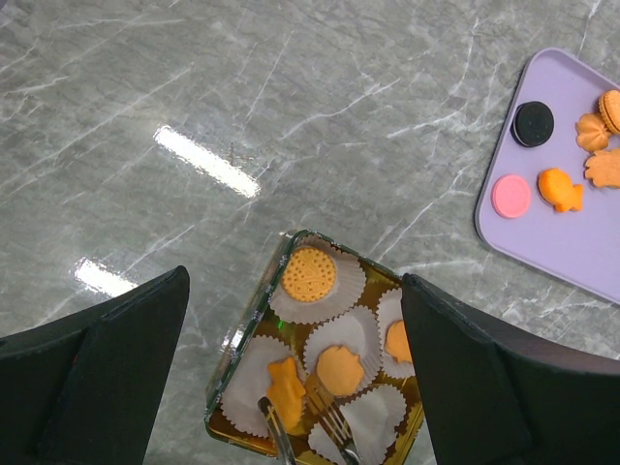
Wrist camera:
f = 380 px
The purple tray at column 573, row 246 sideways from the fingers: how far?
29.7cm right
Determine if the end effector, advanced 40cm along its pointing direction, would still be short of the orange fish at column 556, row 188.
no
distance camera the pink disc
about 38.5cm
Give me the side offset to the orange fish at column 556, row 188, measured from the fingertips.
25.8cm right
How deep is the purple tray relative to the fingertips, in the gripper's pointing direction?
about 17.7cm
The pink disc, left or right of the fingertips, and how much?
21.0cm right
